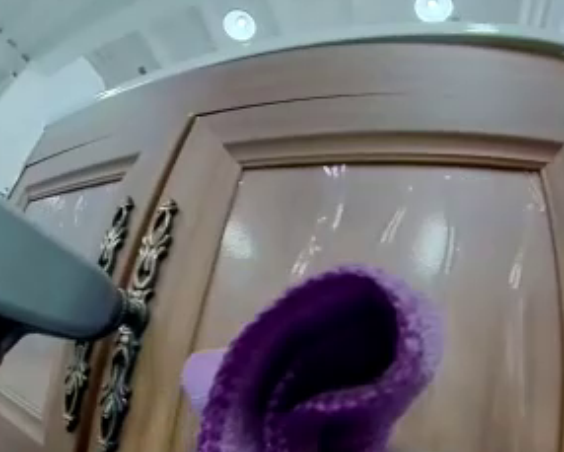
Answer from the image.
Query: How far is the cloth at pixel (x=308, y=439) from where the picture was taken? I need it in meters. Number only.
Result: 0.061
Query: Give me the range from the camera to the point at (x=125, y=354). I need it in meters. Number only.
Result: 0.133
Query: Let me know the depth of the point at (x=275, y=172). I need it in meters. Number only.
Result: 0.176
